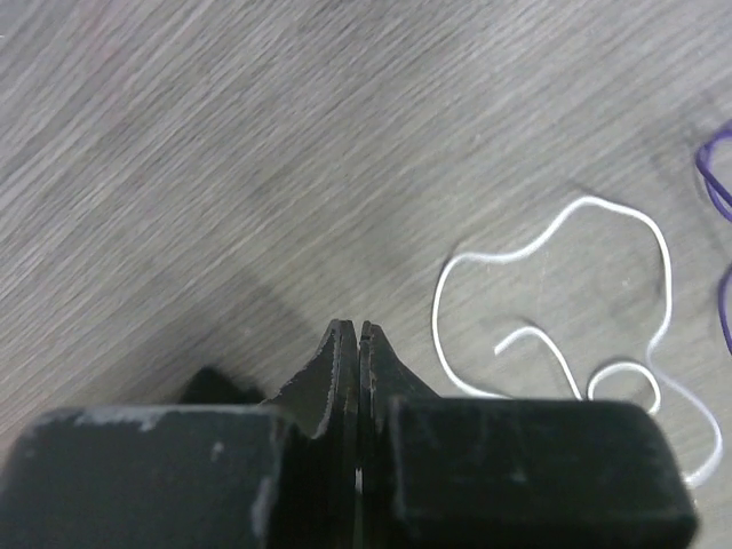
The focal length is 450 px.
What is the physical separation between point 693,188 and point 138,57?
19.8 cm

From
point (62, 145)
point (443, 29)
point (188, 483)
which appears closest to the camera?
point (188, 483)

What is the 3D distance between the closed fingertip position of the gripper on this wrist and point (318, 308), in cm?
3.8

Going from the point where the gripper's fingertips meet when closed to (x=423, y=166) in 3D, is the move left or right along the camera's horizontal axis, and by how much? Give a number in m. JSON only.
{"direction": "right", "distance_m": 0.023}

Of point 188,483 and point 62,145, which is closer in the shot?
point 188,483

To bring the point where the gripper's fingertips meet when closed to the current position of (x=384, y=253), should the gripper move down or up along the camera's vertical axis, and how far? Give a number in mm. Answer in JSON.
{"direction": "up", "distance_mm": 27}

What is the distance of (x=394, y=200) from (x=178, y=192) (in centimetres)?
8.1

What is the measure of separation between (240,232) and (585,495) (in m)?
0.159

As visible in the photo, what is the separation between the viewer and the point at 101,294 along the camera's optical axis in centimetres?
18.7

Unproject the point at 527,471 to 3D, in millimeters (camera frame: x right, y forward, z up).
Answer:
(11, 31, -14)

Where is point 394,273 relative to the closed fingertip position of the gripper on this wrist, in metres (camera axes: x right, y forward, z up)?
(0.014, 0.026, 0.019)

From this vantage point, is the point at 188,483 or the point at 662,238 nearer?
the point at 188,483

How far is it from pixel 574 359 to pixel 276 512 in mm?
182

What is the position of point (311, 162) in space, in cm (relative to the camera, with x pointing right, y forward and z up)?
(-2.0, 16.1, 4.1)

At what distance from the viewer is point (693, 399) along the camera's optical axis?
0.190m

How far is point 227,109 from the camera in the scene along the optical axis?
0.155 m

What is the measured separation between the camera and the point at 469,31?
0.467ft

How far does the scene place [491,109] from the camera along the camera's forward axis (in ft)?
0.495

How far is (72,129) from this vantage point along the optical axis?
0.161 m

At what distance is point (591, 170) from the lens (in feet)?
0.515

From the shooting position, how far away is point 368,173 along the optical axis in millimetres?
161

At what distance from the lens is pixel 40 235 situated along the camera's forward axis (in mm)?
178

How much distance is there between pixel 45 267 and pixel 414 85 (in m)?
0.164

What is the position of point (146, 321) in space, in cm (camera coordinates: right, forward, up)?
(-9.4, 19.1, -1.9)

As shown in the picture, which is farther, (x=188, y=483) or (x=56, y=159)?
(x=56, y=159)

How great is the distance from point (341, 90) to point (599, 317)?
5.18 inches

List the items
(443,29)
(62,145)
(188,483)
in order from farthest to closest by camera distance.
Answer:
(62,145) > (443,29) > (188,483)
